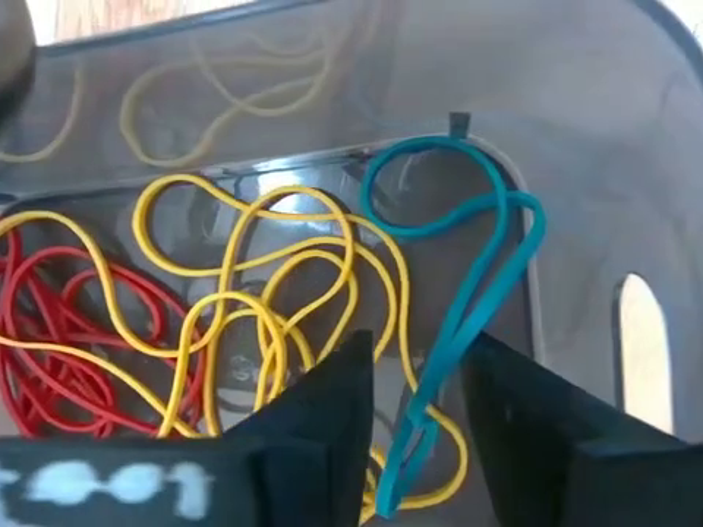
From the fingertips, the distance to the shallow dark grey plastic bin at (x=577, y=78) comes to 3.3 inches.
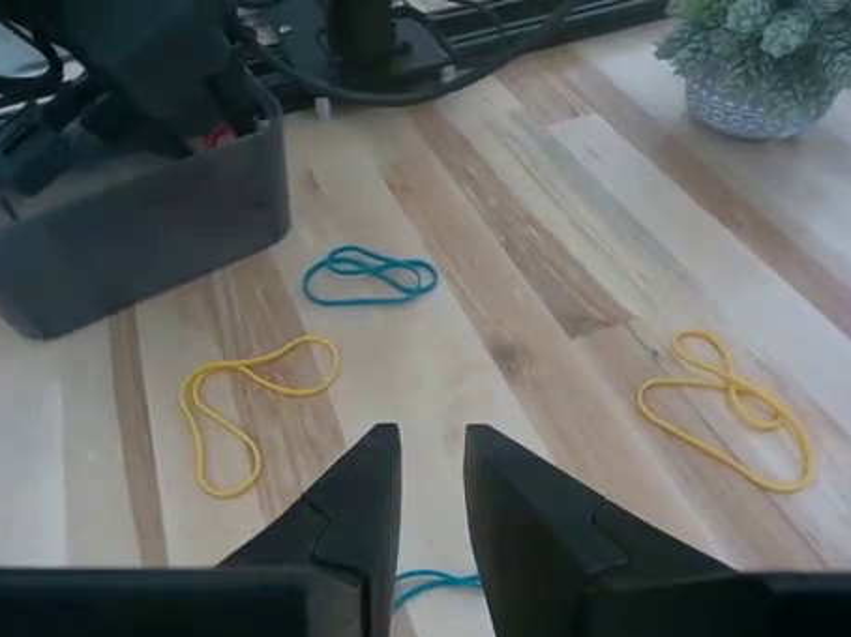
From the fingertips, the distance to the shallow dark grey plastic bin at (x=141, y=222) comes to 10.5 inches.
